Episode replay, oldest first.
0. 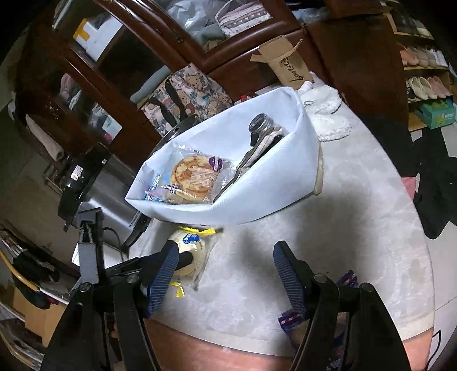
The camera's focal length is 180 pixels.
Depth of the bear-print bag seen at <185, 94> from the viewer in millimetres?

It's 447 millimeters away.

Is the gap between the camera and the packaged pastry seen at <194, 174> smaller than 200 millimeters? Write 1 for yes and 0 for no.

0

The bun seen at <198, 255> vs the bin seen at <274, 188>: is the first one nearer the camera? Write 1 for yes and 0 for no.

0

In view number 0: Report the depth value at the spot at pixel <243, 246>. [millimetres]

Looks like 218 millimeters.

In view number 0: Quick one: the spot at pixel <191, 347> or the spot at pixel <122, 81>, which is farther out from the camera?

Looks like the spot at pixel <122, 81>.

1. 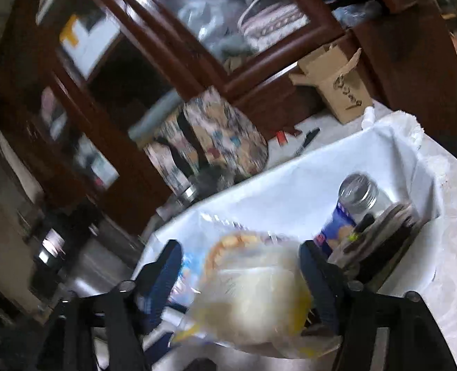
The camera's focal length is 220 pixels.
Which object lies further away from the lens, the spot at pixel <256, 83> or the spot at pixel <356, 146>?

The spot at pixel <256, 83>, by depth.

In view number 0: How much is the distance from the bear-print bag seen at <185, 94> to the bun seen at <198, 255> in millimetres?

~450 millimeters

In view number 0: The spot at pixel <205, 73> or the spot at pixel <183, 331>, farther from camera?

The more distant is the spot at pixel <205, 73>.

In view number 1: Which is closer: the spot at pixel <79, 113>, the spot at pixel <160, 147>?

Should be the spot at pixel <160, 147>.

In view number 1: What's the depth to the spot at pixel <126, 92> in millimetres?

589 millimeters, roughly.

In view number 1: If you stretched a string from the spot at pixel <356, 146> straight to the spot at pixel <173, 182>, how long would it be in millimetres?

Roughly 465 millimeters.

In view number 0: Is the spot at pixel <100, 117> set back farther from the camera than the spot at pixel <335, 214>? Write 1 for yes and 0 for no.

1

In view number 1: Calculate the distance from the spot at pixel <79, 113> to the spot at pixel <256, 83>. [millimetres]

The distance is about 627 millimeters.

